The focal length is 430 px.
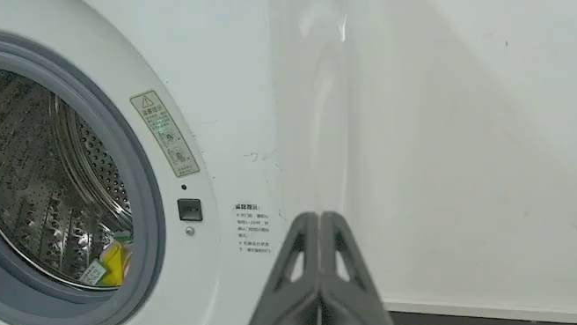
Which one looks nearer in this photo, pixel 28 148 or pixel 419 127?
pixel 28 148

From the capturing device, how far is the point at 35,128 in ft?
2.156

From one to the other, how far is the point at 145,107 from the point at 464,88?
60.1 centimetres

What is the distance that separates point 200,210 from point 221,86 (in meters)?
0.123

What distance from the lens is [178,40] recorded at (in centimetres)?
35.5

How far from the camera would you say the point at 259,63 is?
343mm

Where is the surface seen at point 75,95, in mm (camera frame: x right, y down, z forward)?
(-195, -60, 412)

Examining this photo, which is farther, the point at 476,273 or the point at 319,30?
the point at 476,273

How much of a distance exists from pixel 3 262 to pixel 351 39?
65.9 cm

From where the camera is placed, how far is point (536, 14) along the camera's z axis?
73.2 cm

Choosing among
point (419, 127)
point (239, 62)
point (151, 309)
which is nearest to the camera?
point (239, 62)

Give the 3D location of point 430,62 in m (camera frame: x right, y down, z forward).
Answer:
(0.258, -0.182, 0.793)

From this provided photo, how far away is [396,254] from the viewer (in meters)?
0.901

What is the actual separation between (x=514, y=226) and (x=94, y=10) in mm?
796

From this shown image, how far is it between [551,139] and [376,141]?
31.9 cm

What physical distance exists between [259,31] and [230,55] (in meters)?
0.029

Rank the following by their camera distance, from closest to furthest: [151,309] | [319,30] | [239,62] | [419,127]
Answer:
[239,62], [151,309], [319,30], [419,127]

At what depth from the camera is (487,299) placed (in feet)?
2.860

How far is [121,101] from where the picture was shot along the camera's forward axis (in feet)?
1.327

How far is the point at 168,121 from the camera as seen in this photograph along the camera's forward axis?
0.396m

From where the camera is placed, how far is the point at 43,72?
0.414 meters

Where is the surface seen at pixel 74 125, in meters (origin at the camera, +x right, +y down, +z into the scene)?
(-0.329, -0.056, 0.690)

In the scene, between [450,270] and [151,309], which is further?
[450,270]
